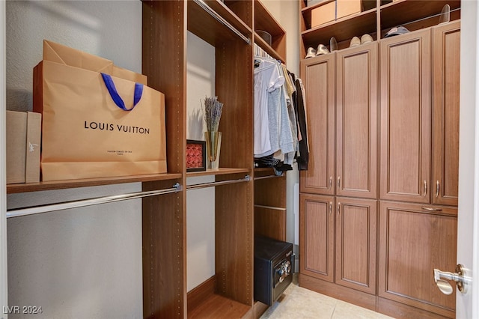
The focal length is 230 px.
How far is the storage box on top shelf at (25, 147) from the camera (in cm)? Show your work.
Endpoints: (23, 112), (23, 183)
Real size: about 21.6 cm
Size in pixels = 183 - 112 = 71 px
Distance = focal length * real size / size in pixels = 230 * 21.6 / 71 = 70.0 cm
